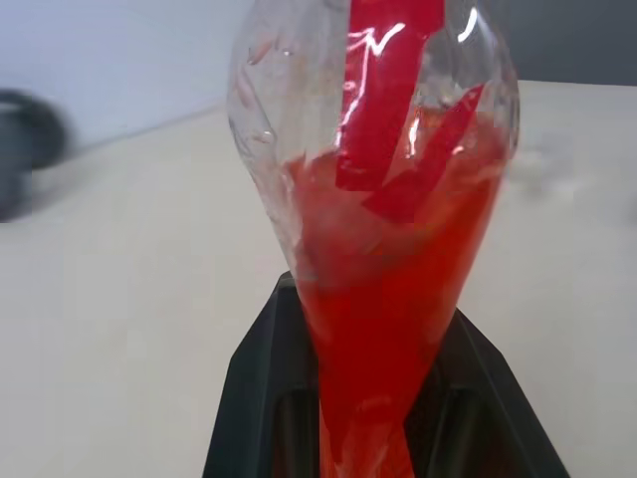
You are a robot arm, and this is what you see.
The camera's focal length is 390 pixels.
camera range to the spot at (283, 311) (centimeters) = 7
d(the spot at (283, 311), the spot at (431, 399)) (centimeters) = 3
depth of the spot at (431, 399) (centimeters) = 6
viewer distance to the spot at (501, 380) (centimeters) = 7
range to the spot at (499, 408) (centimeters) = 6
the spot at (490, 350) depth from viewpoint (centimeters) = 7
